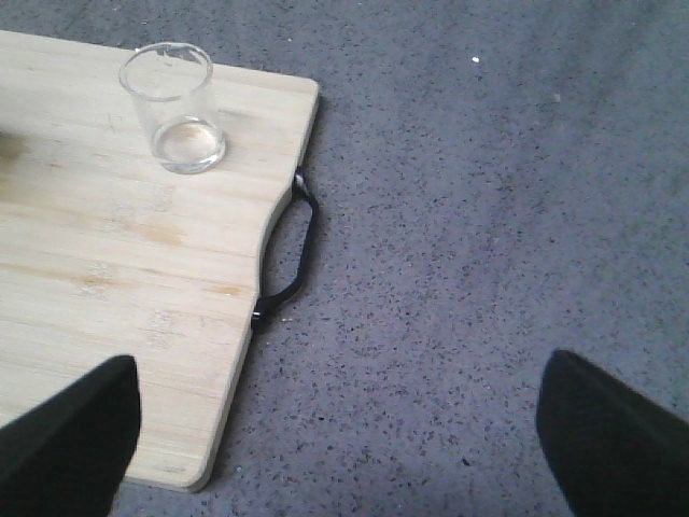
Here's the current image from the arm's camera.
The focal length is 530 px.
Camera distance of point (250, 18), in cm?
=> 44.9
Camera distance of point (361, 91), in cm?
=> 40.5
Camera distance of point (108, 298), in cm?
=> 27.1
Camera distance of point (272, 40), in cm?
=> 43.4
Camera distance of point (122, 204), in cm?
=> 30.7
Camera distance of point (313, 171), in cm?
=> 35.4
